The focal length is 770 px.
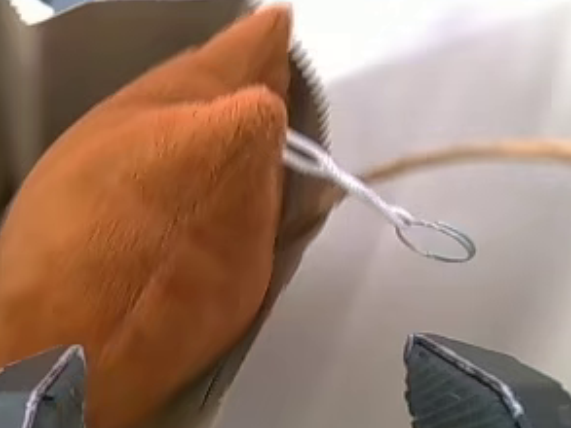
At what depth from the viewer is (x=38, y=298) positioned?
0.17 metres

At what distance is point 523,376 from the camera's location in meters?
0.08

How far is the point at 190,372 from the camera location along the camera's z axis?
0.18 metres

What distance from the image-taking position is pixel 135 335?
164mm

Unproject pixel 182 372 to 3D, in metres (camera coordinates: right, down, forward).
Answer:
(-0.024, 0.037, 0.175)

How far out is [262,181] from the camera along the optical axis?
0.17 metres

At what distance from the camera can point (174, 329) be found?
0.17m

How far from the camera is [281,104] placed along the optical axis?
0.17 meters

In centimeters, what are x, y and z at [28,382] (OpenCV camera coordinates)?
(-2.8, 1.8, 7.9)

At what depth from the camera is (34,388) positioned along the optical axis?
0.08 m

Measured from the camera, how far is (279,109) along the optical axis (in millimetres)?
170

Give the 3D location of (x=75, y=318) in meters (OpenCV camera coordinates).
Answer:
(-0.046, 0.023, 0.162)
